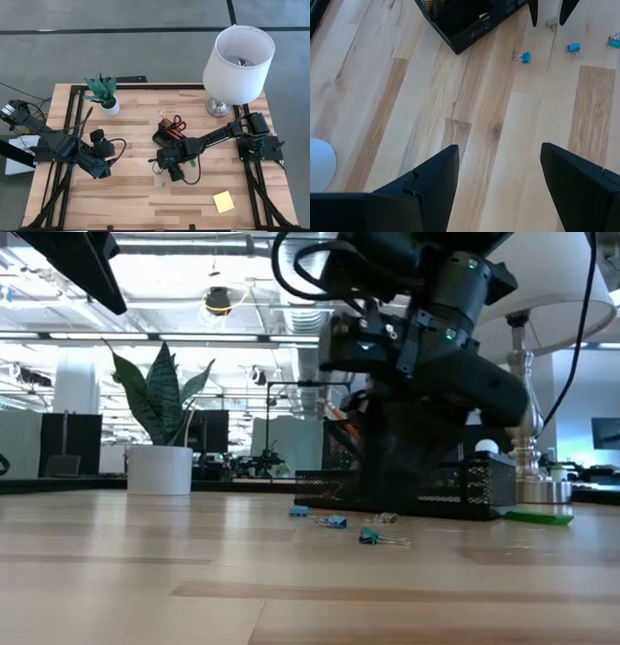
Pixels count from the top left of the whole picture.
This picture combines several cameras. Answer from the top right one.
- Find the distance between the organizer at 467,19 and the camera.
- Approximately 0.337 metres.
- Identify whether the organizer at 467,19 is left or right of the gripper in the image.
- Left.
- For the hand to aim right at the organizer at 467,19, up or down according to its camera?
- Up.
